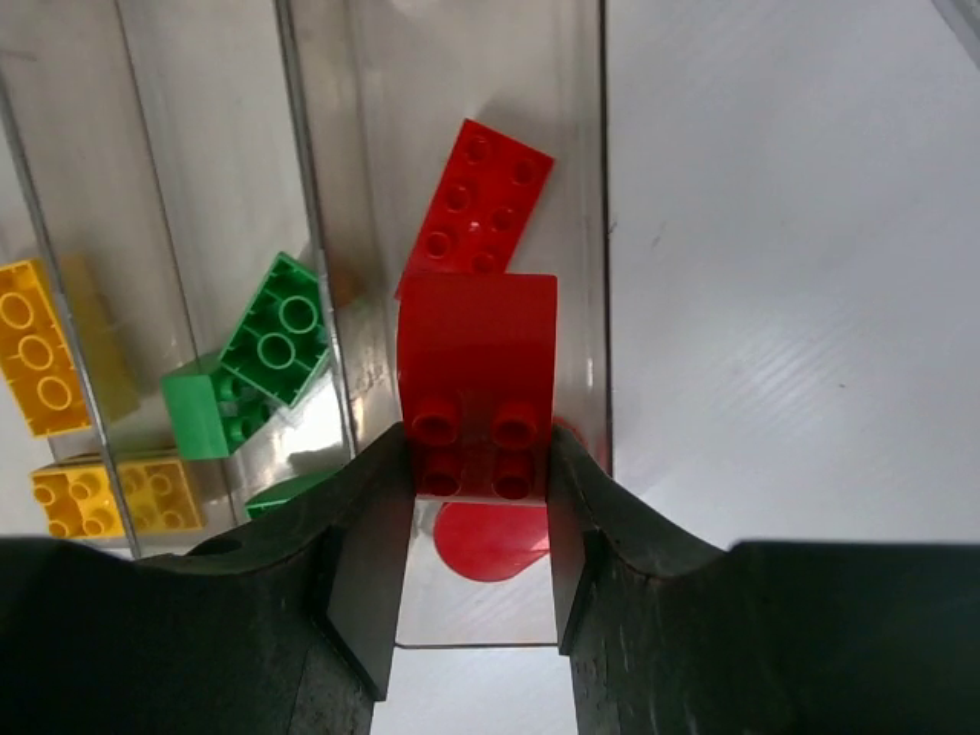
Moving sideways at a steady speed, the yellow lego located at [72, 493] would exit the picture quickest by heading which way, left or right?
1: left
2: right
1
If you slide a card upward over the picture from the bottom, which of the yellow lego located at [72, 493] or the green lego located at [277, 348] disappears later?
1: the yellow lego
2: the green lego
2
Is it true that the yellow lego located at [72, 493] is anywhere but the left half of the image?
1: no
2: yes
1
